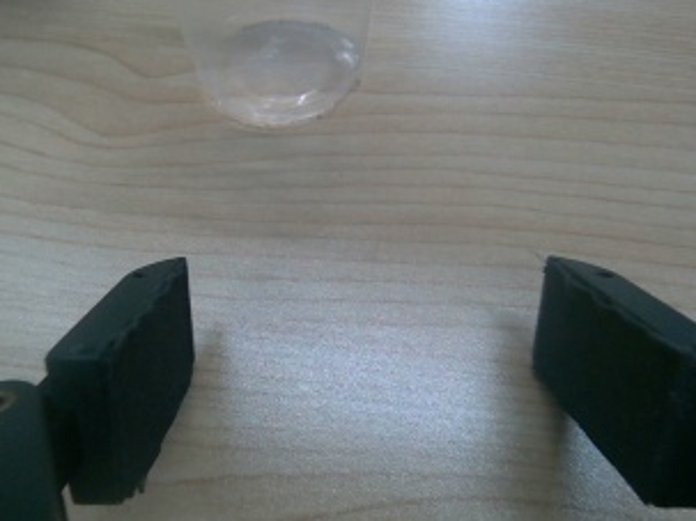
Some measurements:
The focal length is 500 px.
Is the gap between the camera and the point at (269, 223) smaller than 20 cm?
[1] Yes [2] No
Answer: [1] Yes
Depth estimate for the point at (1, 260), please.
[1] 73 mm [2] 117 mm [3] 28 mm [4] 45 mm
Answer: [2] 117 mm
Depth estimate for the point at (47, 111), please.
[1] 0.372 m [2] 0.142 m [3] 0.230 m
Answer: [2] 0.142 m
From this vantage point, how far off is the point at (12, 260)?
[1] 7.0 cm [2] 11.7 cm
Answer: [2] 11.7 cm
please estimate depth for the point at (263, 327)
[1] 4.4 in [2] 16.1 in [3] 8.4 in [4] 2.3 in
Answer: [1] 4.4 in
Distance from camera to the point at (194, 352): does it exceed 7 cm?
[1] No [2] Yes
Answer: [2] Yes
